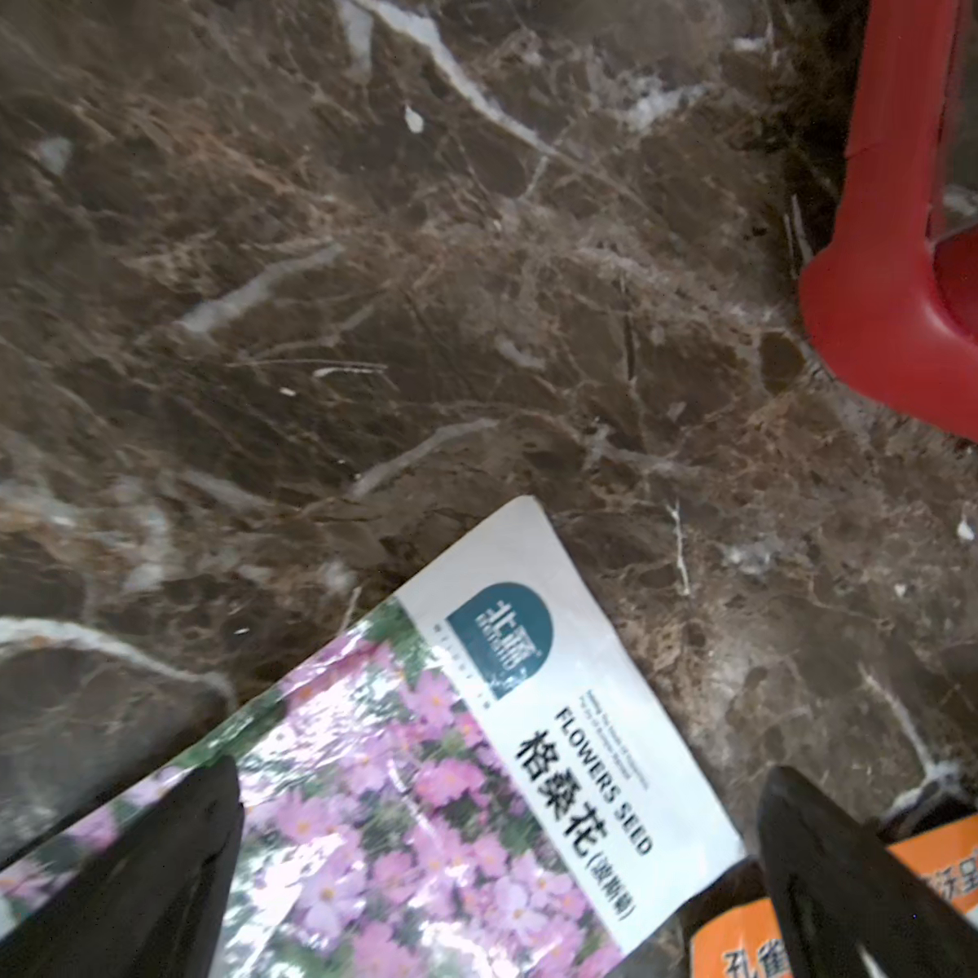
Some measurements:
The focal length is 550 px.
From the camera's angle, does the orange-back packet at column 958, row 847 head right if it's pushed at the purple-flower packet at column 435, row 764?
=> No.
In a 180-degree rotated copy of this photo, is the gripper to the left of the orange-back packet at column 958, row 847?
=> No.
